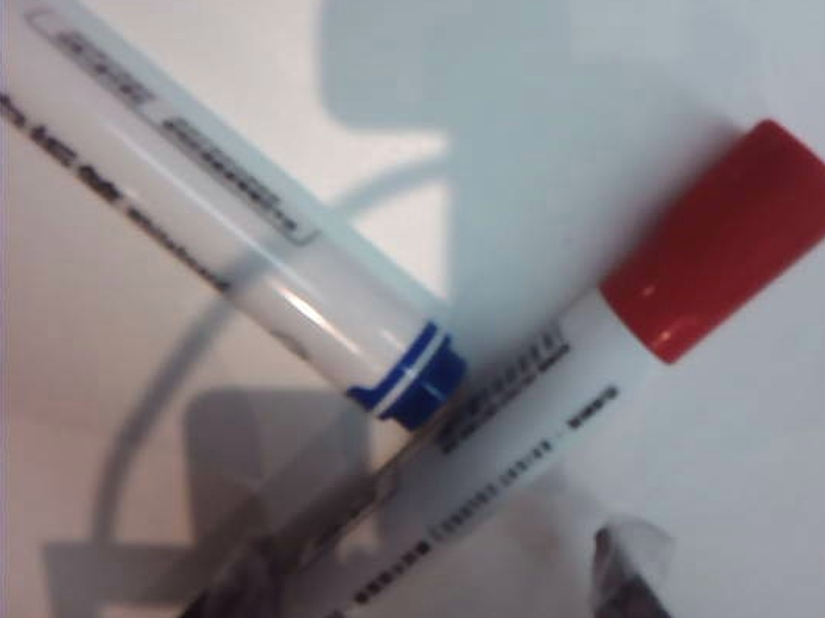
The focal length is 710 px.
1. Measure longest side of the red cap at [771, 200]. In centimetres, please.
3.1 centimetres
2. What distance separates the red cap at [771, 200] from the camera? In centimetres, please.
8.9 centimetres
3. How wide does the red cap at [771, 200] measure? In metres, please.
0.016 metres
